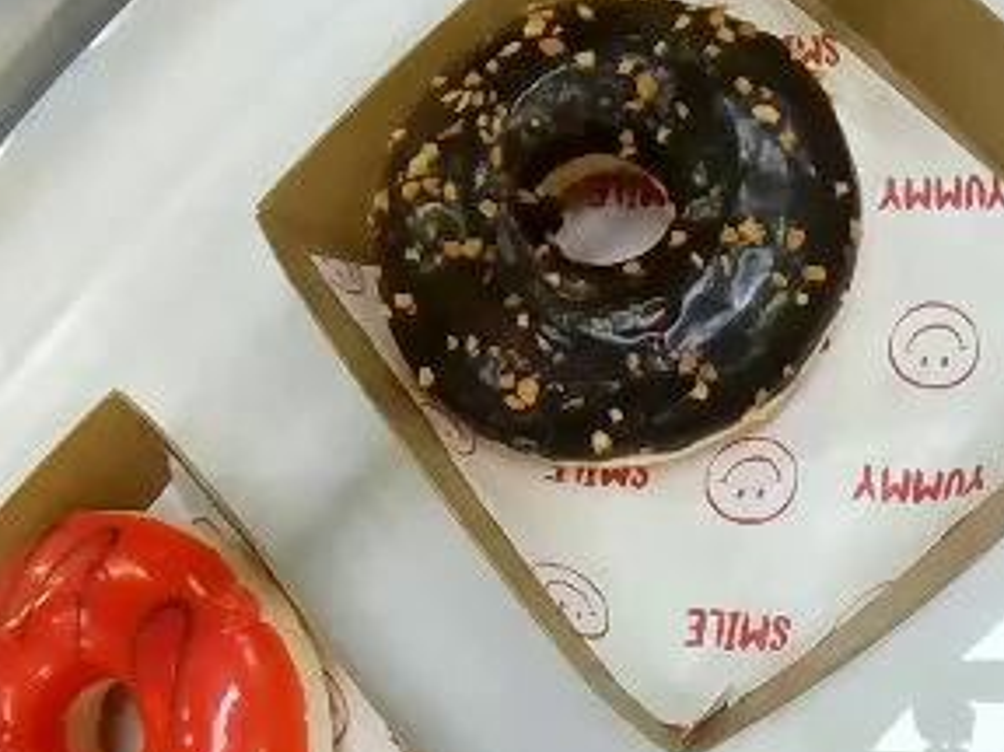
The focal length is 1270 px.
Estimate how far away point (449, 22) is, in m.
0.236
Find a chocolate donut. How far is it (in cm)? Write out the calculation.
Position in the image: (638, 355)
Edges: (378, 253), (854, 200)
Apparent span = sqrt((854 - 378)^2 + (253 - 200)^2) = 479 px
Physical span ≈ 9.0 cm
Distance from the camera = focal length * physical span / apparent span = 1270 * 9.0 / 479 = 23.9 cm
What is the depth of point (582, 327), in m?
0.227
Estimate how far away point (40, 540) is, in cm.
25.0
